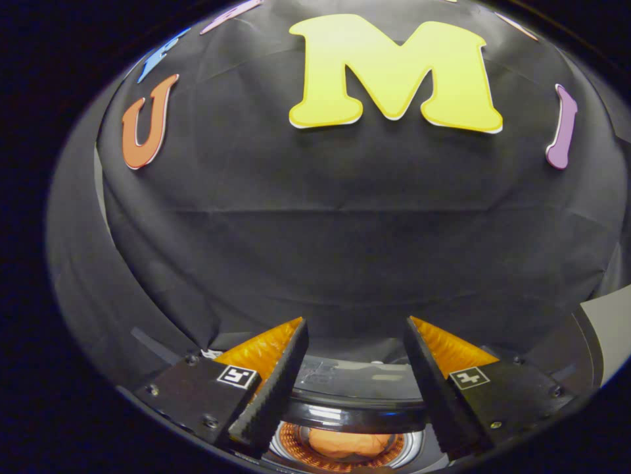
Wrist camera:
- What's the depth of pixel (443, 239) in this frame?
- Maybe 37.3 centimetres.
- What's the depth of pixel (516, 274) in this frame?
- Maybe 38.5 centimetres.
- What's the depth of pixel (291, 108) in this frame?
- Maybe 28.1 centimetres.
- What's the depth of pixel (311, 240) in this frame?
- Maybe 43.9 centimetres.
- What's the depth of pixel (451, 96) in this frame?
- Maybe 20.1 centimetres.
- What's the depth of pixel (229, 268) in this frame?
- Maybe 56.7 centimetres.
